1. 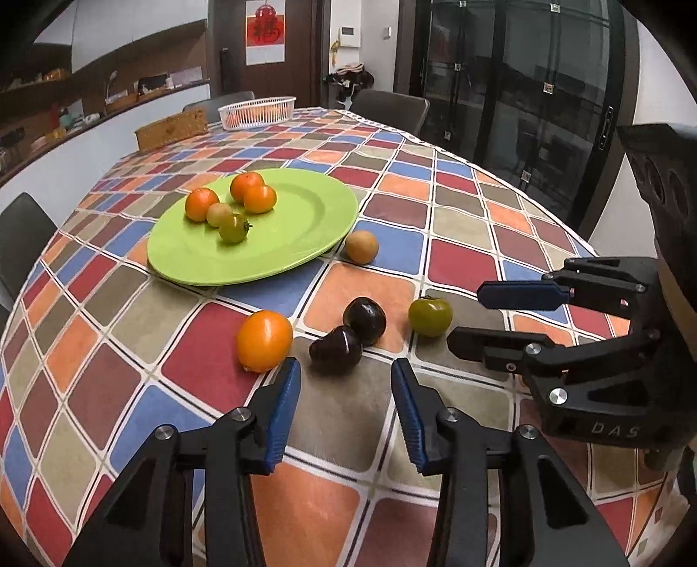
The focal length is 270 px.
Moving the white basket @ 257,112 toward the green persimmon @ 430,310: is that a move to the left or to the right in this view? right
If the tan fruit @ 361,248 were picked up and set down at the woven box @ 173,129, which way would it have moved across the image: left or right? left
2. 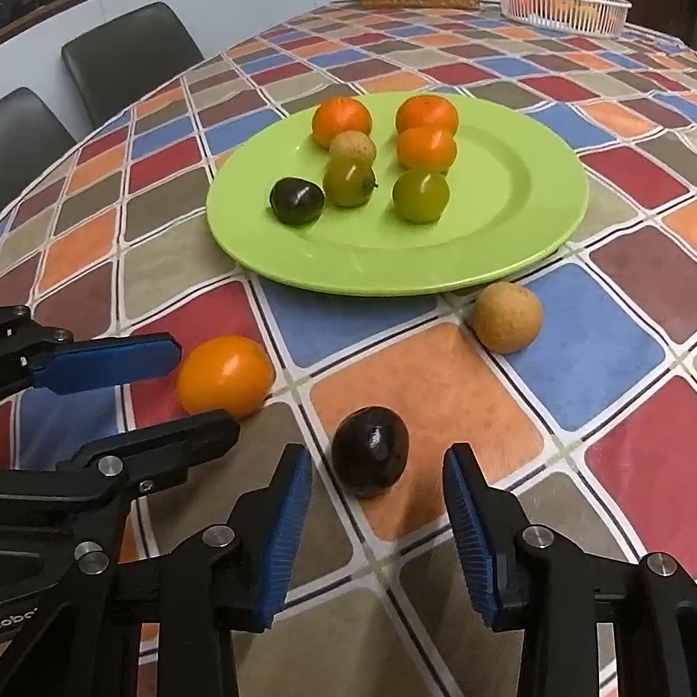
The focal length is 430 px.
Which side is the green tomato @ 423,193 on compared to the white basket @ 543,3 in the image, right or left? left
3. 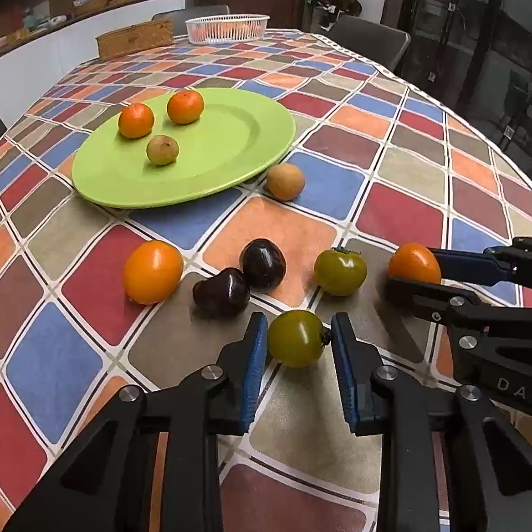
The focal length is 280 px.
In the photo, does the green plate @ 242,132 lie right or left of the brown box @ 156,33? right
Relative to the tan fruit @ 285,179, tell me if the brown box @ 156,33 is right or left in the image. left
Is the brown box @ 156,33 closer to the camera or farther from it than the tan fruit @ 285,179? farther
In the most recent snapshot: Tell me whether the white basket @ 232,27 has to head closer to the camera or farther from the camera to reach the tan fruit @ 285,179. closer
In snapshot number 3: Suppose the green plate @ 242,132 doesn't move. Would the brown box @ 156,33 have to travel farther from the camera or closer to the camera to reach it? closer
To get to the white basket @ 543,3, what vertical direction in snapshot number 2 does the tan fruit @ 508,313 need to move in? up
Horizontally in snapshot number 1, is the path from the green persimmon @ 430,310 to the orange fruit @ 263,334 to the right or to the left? left
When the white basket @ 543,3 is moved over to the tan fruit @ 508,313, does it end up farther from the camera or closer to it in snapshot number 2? closer
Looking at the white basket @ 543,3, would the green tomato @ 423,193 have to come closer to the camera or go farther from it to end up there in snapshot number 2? farther
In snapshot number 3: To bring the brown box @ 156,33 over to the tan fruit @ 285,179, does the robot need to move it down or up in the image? down
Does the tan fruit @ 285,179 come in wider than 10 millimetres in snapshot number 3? yes
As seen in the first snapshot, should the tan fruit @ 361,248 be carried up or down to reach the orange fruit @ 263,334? down
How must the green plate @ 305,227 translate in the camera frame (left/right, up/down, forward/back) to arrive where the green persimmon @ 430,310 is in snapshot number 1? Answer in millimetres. right: 88 millimetres, then down: 72 millimetres, then back: 87 millimetres
